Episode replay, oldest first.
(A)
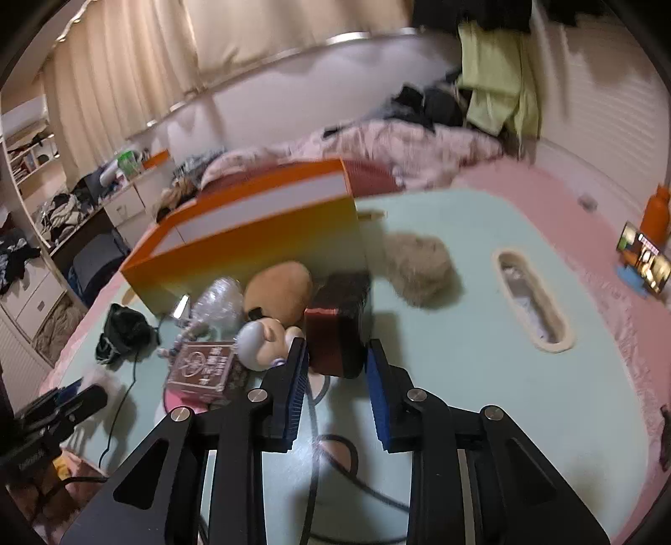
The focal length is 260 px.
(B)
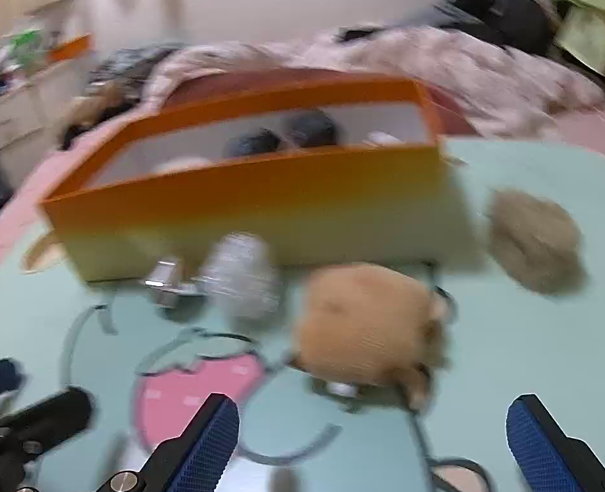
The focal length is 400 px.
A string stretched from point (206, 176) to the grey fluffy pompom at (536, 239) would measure 6 inches.
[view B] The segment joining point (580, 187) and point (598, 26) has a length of 35 inches.
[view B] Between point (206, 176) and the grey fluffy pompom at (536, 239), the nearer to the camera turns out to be the grey fluffy pompom at (536, 239).
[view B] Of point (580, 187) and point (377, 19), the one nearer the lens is point (580, 187).
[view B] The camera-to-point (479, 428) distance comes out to 5 inches.
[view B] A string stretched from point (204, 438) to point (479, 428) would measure 4 inches.
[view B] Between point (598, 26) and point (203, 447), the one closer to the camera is point (203, 447).
